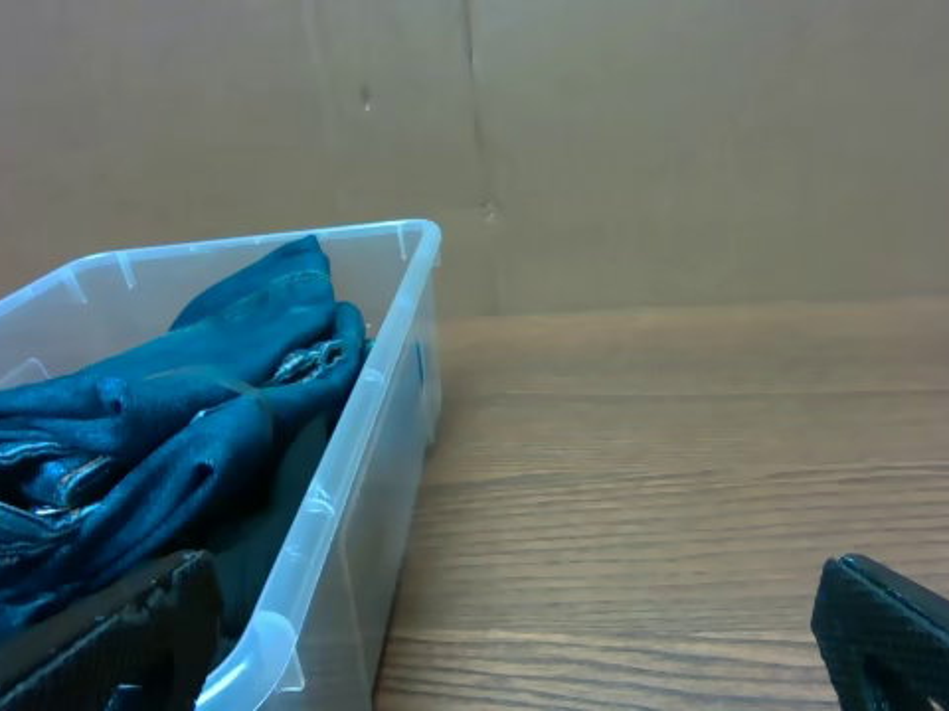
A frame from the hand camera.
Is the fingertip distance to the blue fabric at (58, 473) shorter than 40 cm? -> Yes.
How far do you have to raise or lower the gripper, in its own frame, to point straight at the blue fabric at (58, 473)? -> Down by 5.9 cm.
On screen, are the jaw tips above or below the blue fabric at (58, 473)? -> Below.
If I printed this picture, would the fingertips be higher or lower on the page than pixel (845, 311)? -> Lower.
